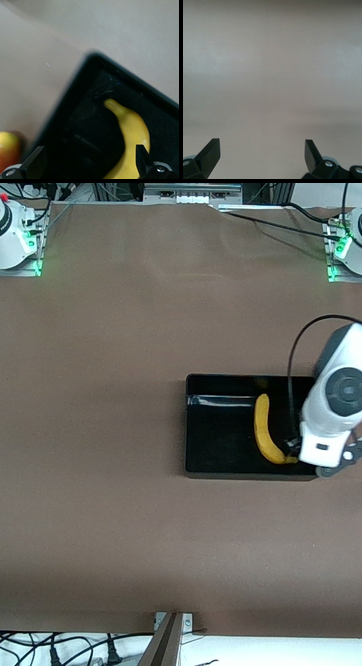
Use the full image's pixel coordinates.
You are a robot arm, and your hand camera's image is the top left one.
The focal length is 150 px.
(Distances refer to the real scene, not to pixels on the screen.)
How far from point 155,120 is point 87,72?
133 mm

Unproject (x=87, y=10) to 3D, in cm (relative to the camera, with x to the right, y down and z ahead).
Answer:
(-0.3, -12.4, 23.8)

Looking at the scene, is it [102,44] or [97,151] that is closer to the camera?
[102,44]

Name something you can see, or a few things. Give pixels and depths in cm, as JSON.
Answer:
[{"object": "tray", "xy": [89, 109], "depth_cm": 26.0}, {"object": "banana", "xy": [133, 130], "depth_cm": 21.6}]

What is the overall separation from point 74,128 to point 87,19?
7.25 inches

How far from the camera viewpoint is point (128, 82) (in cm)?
23.8

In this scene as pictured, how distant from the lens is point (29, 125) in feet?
0.956

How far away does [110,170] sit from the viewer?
0.876 ft

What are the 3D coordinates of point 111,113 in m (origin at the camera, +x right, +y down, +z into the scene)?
(0.037, 0.040, 0.252)

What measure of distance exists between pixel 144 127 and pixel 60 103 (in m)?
0.126

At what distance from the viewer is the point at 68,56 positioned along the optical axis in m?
0.256

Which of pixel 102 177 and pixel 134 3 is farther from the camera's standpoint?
pixel 102 177

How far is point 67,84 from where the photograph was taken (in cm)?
26.3

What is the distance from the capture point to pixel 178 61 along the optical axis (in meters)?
0.218

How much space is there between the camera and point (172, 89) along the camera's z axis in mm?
225

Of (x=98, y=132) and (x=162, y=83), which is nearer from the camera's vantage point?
(x=162, y=83)

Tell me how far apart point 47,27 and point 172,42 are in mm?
201

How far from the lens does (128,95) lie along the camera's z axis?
0.791ft
